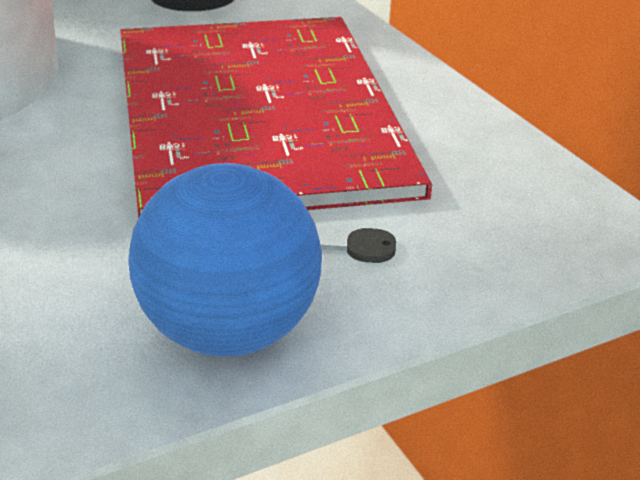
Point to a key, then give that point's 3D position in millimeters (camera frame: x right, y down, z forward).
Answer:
(364,245), at (20, 2, 461)

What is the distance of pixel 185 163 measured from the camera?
1.655 feet

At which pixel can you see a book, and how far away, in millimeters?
(266, 110), 552 millimeters

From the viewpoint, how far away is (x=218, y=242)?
1.174 feet

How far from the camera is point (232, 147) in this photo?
0.518m

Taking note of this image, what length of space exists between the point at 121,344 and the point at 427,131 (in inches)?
8.84

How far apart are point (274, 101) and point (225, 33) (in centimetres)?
9.5

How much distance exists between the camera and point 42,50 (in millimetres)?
572

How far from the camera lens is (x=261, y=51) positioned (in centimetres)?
61.3

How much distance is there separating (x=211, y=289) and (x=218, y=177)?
42 millimetres

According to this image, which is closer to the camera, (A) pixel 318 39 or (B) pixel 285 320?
(B) pixel 285 320

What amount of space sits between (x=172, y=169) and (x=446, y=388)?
0.173 meters

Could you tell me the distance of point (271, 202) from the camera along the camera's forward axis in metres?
0.370

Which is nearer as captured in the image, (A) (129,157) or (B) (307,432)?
(B) (307,432)

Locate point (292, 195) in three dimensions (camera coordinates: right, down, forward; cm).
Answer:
(-1.0, -1.6, 38.3)

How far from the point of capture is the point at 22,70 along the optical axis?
0.558m

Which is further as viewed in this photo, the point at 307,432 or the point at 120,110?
the point at 120,110

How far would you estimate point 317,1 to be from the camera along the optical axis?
704mm

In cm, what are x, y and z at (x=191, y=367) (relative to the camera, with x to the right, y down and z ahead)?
(-4.9, 4.9, 39.8)
